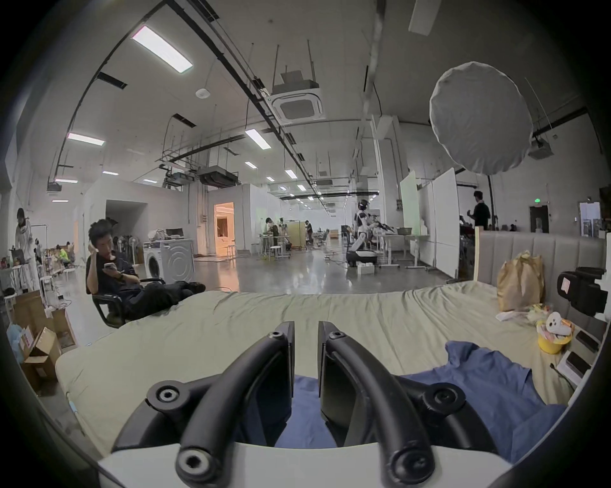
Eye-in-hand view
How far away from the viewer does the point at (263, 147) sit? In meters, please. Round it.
Depth: 4.66 meters.
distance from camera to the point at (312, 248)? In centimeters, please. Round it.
About 718 centimeters from the camera.
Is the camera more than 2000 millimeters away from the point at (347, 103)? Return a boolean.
true
